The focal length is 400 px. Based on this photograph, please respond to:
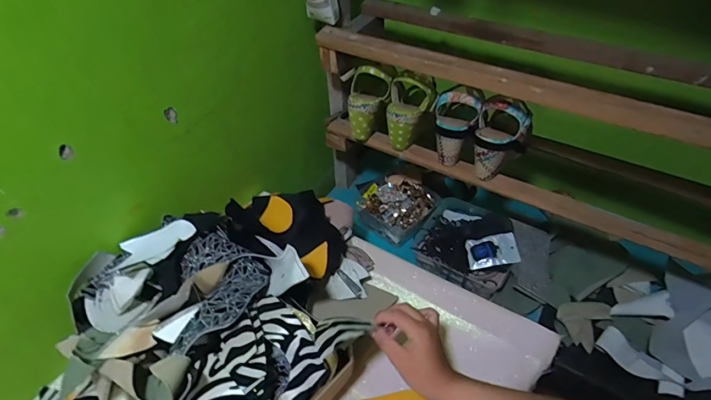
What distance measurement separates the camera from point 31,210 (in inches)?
19.06

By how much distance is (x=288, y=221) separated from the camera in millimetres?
660

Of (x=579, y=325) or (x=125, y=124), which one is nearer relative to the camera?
(x=125, y=124)

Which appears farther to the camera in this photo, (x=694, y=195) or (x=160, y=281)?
(x=694, y=195)

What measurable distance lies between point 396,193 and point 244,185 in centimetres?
34.6

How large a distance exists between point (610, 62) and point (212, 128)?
0.64 meters

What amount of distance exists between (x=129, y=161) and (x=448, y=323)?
1.793ft

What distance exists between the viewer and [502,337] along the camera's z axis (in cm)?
63.8

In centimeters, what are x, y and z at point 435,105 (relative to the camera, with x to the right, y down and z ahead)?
(14.4, -17.0, 72.5)

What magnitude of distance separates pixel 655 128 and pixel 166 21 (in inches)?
25.86

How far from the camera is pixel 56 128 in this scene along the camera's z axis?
48.1 centimetres

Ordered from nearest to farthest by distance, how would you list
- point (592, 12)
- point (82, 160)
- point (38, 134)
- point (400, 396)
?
point (38, 134), point (82, 160), point (400, 396), point (592, 12)

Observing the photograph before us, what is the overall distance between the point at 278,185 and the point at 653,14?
29.23 inches

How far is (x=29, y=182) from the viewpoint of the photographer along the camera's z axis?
0.47 m

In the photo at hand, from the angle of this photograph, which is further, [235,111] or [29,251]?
[235,111]

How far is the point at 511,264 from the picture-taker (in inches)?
31.65

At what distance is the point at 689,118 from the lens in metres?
0.50

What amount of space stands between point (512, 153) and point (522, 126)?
0.322ft

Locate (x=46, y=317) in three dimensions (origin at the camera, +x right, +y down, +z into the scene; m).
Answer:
(-0.430, 0.164, 0.561)

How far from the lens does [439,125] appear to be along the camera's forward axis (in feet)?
2.30

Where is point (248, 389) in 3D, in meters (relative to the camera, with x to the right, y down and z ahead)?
(-0.116, 0.206, 0.440)

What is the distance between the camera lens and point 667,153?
67.4cm

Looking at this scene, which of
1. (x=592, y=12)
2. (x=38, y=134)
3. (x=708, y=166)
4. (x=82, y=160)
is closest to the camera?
(x=38, y=134)
